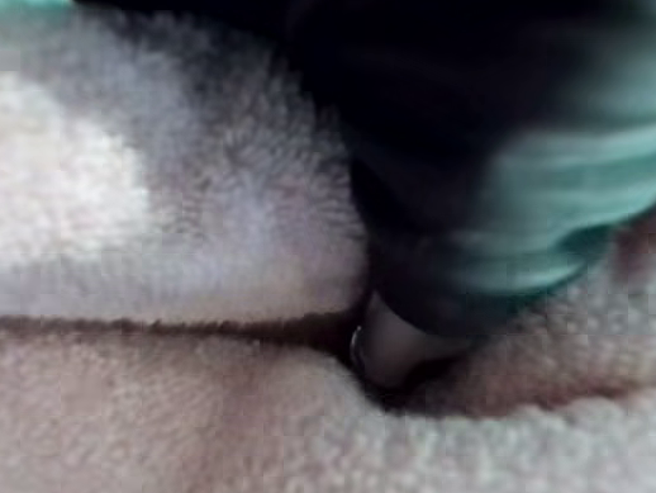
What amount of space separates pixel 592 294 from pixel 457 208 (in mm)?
30

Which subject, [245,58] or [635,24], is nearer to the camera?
[635,24]

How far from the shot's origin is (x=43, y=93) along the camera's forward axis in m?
0.071

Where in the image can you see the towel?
(90, 209)

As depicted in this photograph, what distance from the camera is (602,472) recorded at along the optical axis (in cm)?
5.9

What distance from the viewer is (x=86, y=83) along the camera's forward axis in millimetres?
74

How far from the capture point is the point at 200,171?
0.242 feet

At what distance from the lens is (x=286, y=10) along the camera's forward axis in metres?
0.070

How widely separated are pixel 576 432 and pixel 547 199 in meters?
0.038

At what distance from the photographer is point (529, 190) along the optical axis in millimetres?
58

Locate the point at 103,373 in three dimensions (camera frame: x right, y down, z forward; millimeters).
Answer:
(-44, 24, 73)

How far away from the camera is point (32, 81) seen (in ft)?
0.233

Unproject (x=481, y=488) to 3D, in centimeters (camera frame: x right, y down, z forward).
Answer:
(2.6, 4.1, 6.6)

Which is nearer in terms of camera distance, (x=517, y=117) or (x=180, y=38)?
(x=517, y=117)

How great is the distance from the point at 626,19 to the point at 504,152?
19 millimetres

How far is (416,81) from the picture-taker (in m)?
0.061
